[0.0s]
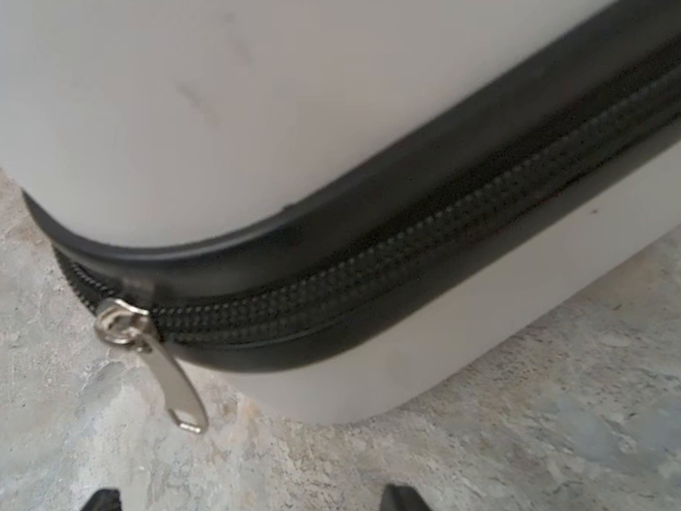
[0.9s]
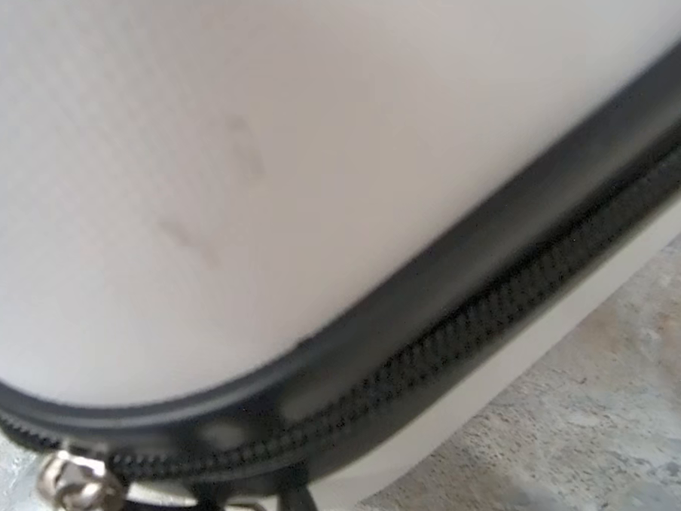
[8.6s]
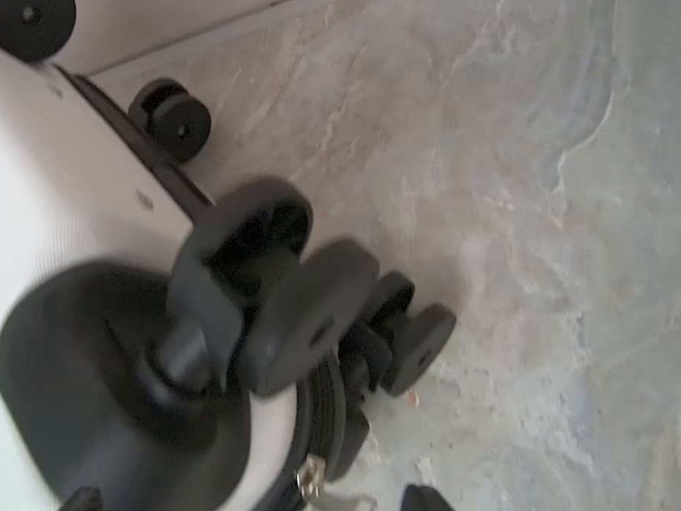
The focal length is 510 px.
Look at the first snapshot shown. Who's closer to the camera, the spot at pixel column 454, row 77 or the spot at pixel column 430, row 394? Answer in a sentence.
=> The spot at pixel column 454, row 77 is the nearer one.
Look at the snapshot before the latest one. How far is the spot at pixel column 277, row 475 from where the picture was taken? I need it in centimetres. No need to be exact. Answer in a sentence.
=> The spot at pixel column 277, row 475 sits about 8 cm away.
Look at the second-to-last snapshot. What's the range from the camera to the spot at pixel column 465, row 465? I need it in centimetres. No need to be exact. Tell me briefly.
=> Looks like 17 cm.
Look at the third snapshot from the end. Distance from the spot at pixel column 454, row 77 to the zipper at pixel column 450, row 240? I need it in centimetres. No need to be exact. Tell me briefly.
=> ~3 cm
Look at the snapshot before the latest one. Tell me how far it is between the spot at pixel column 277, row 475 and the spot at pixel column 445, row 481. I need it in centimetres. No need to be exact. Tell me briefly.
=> Estimated: 11 cm.
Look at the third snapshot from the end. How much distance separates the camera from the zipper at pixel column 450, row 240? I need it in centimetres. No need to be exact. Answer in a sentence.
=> That's 10 cm.
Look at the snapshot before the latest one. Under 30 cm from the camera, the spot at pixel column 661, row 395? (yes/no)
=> Yes
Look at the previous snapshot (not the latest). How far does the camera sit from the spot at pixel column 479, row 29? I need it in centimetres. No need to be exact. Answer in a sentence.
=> Its depth is about 5 cm.
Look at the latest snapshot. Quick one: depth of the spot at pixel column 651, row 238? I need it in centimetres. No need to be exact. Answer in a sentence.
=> It's roughly 32 cm from the lens.
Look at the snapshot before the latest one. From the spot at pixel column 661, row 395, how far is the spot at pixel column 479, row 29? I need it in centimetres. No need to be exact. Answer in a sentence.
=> My estimate is 16 cm.
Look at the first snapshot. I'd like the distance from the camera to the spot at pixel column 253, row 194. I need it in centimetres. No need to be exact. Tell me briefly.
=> Estimated at 8 cm.
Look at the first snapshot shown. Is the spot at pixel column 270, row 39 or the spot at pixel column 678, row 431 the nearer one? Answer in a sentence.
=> The spot at pixel column 270, row 39 is closer to the camera.
